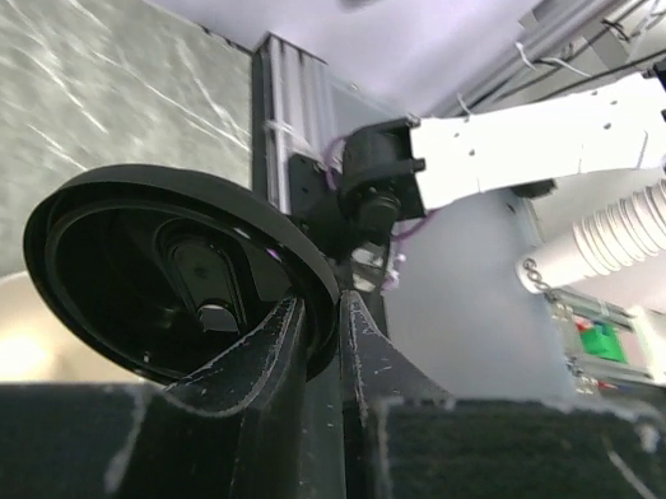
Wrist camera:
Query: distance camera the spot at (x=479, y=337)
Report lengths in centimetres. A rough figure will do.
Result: 63
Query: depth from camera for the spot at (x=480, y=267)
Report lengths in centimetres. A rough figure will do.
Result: 71
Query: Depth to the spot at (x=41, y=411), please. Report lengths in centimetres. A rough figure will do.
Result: 3
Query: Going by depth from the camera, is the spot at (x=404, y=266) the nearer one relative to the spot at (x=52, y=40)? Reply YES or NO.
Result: NO
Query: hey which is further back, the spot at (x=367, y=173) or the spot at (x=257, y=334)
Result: spot at (x=367, y=173)
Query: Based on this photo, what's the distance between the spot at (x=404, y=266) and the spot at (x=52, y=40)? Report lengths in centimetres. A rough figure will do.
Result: 42
